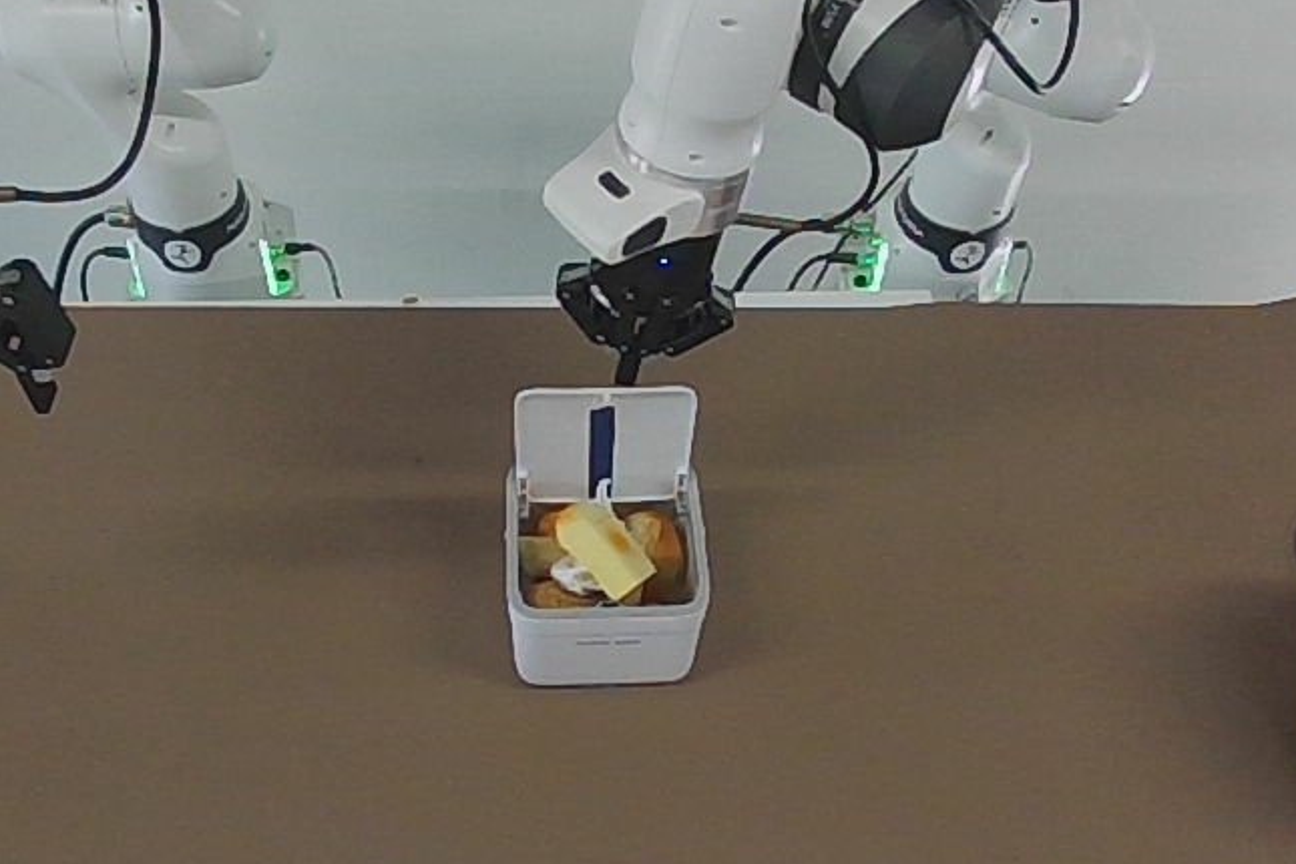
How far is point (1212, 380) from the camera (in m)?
1.206
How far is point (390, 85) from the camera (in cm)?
175.4
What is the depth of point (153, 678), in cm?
99.2
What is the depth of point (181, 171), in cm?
121.3
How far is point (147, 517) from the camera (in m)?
1.083
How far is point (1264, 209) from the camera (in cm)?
200.1
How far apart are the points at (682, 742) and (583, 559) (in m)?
0.172
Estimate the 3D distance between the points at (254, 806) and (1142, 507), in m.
0.805
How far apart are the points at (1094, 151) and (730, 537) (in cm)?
117.7
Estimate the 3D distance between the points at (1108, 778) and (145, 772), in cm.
73.9
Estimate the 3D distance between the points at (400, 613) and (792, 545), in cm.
34.4
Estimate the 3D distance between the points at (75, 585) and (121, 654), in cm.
8.5
